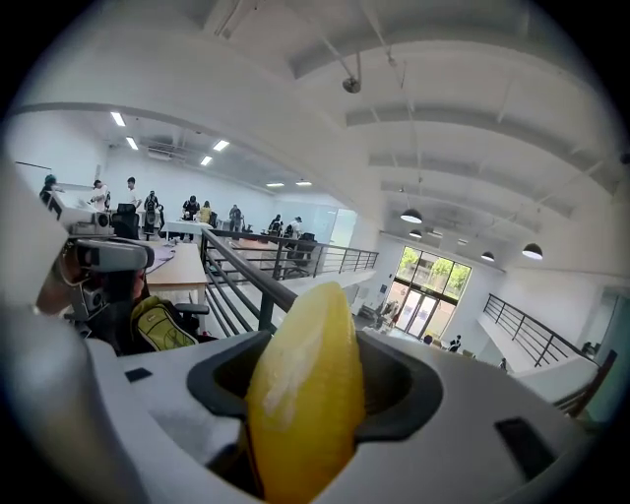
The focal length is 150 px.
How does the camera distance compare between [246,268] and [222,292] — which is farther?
[222,292]

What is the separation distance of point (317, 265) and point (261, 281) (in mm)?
3005

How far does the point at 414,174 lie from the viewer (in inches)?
130.29

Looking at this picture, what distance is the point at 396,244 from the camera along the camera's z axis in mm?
6386

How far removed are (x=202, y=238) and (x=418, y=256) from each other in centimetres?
747.6

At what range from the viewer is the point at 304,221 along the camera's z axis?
5.42m

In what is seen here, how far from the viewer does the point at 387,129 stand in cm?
230.5

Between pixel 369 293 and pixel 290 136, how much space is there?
23.642ft

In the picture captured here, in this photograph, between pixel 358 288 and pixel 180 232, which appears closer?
pixel 180 232

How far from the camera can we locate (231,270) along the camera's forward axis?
2075mm

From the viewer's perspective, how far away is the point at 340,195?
131.95 inches

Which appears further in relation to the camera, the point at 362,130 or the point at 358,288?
the point at 358,288

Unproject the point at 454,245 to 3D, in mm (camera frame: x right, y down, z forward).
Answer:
(5135, -407, 4317)

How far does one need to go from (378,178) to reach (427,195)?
1647 mm

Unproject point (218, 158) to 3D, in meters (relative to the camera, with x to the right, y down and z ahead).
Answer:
(-3.322, -3.343, 4.026)

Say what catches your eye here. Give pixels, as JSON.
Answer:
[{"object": "cob", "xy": [303, 394]}]

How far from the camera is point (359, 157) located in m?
3.37

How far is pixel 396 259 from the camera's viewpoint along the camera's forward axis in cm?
641.3
